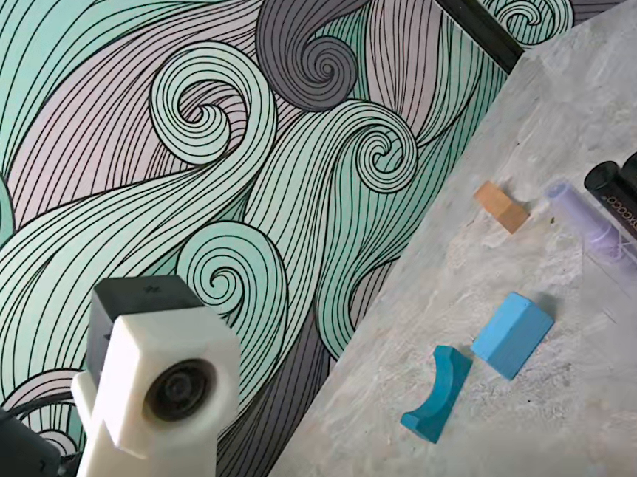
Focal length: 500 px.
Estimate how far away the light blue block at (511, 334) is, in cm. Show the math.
Physical span ≈ 5.2 cm
Edges: (489, 365), (535, 304)
Span in the image = √((535 - 489)² + (365 - 304)²) = 76 px
Distance from the camera = focal length × physical span / span in the image = 500 × 5.2 / 76 = 34.2 cm
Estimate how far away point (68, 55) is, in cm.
59.9
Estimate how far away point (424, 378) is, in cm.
43.9
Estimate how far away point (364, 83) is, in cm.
72.5
